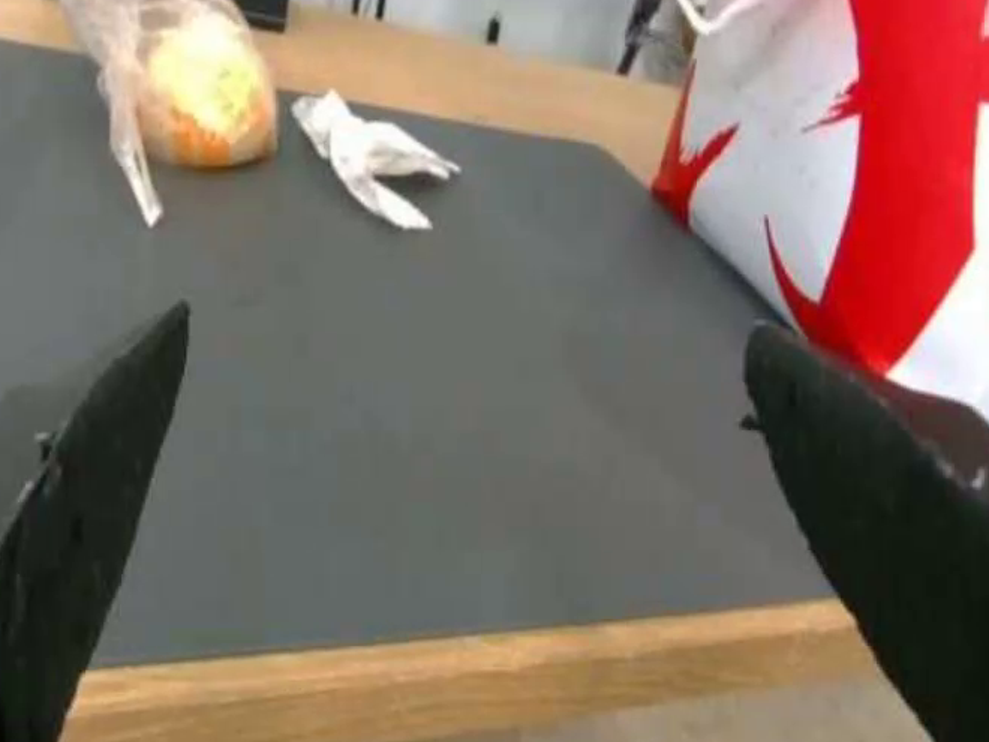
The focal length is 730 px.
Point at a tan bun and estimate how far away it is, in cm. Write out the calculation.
Pixel: (207, 93)
Opposite edges: (137, 107), (267, 74)
Span in pixels = sqrt((267 - 137)**2 + (107 - 74)**2) = 134 px
Actual span ~ 6.8 cm
Depth = focal length * actual span / span in pixels = 730 * 6.8 / 134 = 37.0 cm
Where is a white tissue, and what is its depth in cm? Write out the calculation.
Pixel: (366, 153)
Opposite edges: (347, 187), (389, 123)
Span in pixels = sqrt((389 - 347)**2 + (187 - 123)**2) = 77 px
Actual span ~ 4.5 cm
Depth = focal length * actual span / span in pixels = 730 * 4.5 / 77 = 42.7 cm
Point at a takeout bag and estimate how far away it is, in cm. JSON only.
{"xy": [901, 131], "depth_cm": 32.3}
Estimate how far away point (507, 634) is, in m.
0.213
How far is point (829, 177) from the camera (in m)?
0.363
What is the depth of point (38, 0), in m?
0.514
